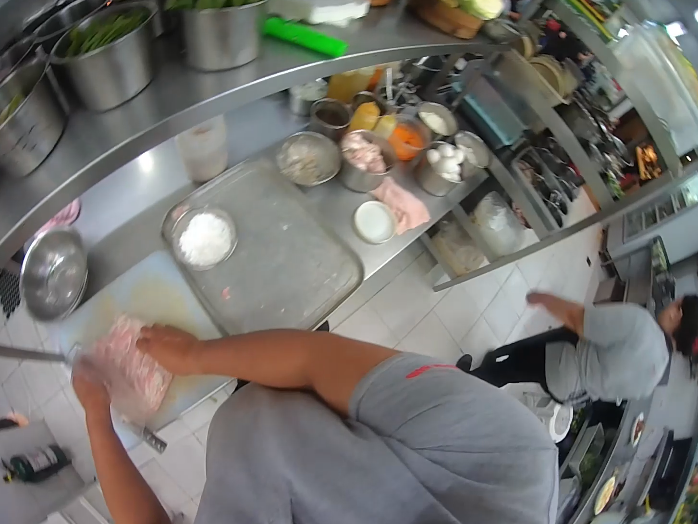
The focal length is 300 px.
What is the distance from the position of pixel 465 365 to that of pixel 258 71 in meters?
1.915

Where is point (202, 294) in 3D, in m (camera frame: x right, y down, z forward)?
(-0.329, 0.076, 0.604)

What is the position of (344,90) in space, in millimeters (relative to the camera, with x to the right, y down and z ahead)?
(-7, -546, 831)

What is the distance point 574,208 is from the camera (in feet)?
3.591

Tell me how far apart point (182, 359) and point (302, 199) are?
49.3 cm

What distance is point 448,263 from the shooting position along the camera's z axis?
1600mm

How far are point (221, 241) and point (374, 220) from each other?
40.2 centimetres

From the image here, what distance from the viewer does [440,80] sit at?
3.281 ft

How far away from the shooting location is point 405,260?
1771 millimetres

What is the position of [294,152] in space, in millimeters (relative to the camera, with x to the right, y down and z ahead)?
(-149, -307, 779)

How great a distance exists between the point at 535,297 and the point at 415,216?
687 millimetres

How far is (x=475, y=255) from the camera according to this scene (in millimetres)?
1634

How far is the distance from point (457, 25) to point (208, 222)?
71.4cm

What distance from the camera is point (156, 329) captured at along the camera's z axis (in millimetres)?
480

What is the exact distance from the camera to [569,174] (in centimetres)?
119.0

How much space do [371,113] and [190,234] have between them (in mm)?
570

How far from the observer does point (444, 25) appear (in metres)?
0.433

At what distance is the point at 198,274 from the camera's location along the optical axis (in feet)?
2.042
